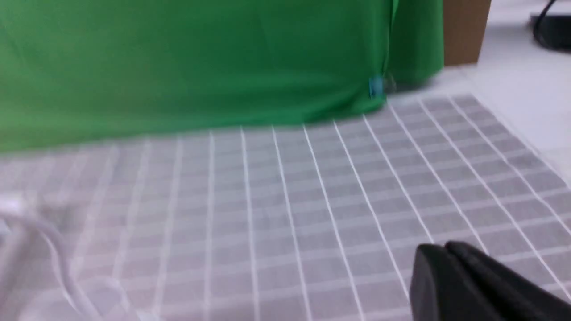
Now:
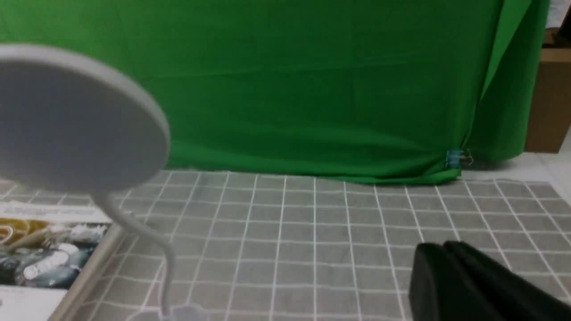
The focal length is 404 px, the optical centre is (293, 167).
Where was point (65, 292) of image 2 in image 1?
out of view
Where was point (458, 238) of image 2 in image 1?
[389, 163]
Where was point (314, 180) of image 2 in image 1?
[241, 132]
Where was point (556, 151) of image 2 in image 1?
[475, 62]
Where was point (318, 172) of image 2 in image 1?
[244, 124]
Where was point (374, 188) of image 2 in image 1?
[303, 130]
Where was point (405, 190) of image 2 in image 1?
[334, 126]
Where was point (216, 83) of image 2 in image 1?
[109, 43]
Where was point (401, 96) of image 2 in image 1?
[312, 27]
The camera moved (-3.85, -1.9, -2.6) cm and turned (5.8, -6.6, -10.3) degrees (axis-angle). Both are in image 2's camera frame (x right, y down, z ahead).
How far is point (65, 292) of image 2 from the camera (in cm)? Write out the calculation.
In image 1: out of view, so can't triangulate
Depth ≈ 43.4 cm
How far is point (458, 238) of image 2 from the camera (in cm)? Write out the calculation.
In image 1: (389, 163)
Lens distortion: small
With the camera's turn undone = (389, 163) rotated by (-5.8, 6.6, 10.3) degrees = (436, 227)
Shift in x = 436 − 458 = -22 px
Pixels from centre = 436 − 293 = 143 px
Depth = (focal length × move right − pixels from centre × move ahead) ÷ shift = (404 × (-3.85) − 143 × (-2.6)) ÷ (-22) = (-1555.4 − (-371.8)) ÷ (-22) = -1183.6 ÷ (-22) = 53.8 cm
